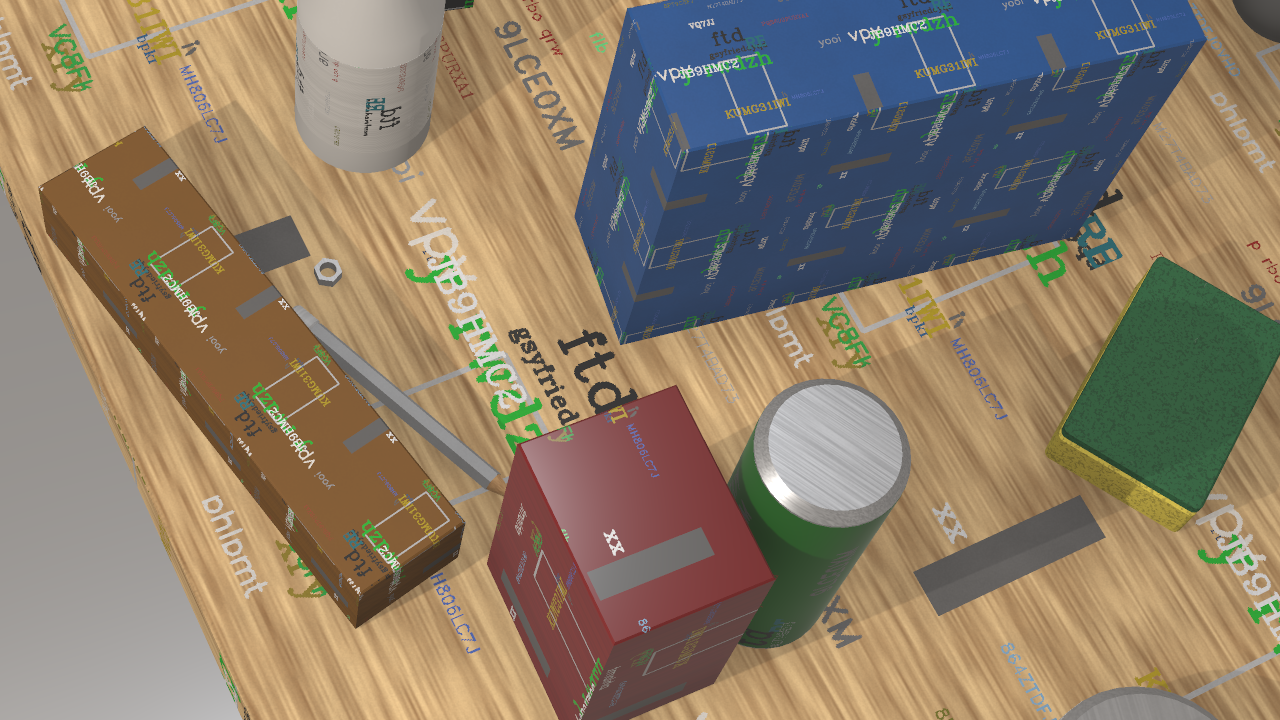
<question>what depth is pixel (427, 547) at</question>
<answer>80.6 centimeters</answer>
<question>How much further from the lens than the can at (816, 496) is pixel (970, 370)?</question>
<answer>18.2 centimeters</answer>
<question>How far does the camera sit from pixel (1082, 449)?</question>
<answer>88.1 centimeters</answer>
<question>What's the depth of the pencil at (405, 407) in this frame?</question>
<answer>85.9 centimeters</answer>
